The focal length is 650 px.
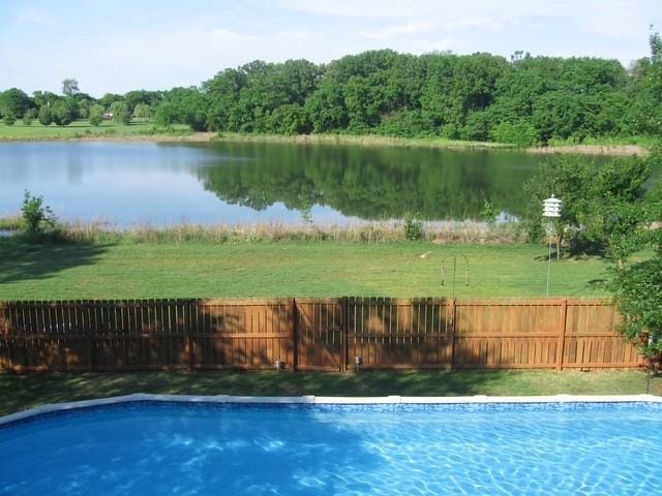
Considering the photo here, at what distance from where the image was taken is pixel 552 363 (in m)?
13.2

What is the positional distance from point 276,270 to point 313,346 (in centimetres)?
917

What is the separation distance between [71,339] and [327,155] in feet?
206

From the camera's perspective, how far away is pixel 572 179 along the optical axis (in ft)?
77.7

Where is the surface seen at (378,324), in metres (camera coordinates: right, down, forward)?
(0.93, 1.53, 12.86)

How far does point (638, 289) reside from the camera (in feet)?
38.5

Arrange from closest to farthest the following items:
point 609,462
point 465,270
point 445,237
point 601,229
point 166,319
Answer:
1. point 609,462
2. point 166,319
3. point 601,229
4. point 465,270
5. point 445,237

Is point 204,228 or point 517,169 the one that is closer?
point 204,228

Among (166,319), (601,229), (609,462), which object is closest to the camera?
(609,462)

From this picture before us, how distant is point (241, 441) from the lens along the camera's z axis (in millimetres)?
11062

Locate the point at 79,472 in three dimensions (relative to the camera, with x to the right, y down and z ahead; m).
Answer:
(-3.94, 3.52, 10.15)

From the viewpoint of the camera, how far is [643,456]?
35.7 ft

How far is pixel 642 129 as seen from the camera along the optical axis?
464 inches

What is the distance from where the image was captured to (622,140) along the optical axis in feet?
259

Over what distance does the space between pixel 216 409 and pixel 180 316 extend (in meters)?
2.09

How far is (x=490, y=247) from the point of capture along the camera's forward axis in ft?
87.7

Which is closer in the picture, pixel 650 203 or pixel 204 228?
pixel 650 203

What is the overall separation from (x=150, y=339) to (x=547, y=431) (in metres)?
7.60

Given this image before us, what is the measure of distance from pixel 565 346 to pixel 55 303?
33.2ft

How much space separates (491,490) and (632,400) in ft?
12.7

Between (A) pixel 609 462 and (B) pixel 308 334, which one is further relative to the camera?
(B) pixel 308 334

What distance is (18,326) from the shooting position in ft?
41.5

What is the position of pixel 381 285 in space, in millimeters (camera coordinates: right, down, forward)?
(1516, 1141, 19609)
